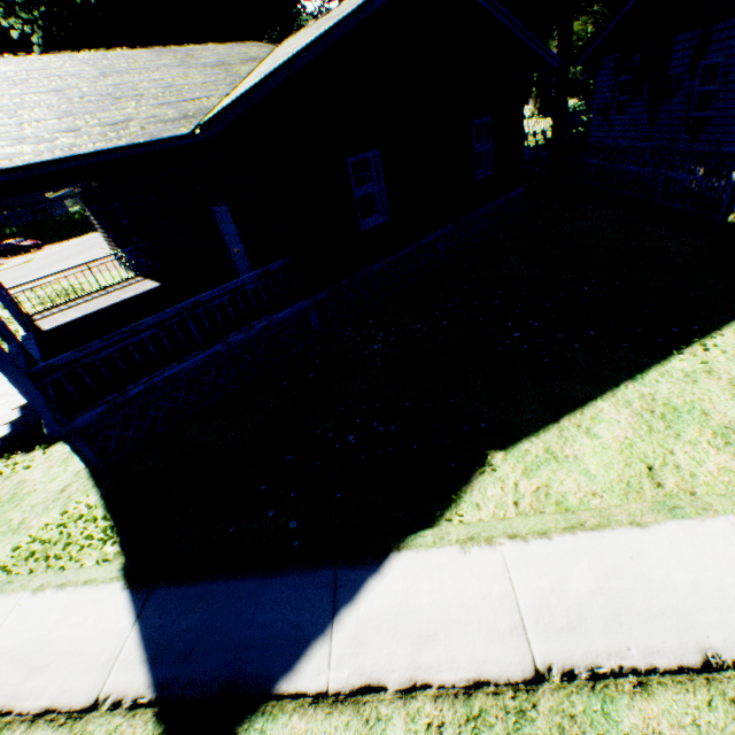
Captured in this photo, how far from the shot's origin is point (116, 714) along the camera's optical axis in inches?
131

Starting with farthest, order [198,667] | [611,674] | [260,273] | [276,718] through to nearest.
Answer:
[260,273]
[198,667]
[276,718]
[611,674]

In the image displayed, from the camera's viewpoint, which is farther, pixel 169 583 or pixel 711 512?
pixel 169 583

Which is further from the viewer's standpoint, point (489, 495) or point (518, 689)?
point (489, 495)

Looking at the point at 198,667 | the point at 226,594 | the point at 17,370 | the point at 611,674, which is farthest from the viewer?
the point at 17,370

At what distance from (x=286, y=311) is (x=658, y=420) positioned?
265 inches

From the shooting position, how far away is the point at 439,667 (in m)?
3.13

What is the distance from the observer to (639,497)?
161 inches

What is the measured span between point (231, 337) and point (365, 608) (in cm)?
553

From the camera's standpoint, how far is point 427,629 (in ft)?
11.1

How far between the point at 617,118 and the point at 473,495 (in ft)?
69.6

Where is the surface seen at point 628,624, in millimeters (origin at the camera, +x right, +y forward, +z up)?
(2216, 3117, -2177)

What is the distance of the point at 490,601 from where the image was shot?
3.47 m

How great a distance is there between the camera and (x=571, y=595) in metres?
3.38

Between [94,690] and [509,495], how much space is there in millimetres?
4696

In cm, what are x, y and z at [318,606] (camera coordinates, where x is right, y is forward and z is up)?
(-50, 374, -244)

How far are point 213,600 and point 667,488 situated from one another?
520cm

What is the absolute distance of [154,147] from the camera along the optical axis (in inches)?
207

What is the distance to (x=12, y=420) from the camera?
7500 millimetres

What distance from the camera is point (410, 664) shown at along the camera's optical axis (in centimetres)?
320

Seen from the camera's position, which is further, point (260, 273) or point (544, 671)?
point (260, 273)

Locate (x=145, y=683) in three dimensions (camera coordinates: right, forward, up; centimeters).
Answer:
(-211, 349, -300)

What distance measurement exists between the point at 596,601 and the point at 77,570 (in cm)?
603
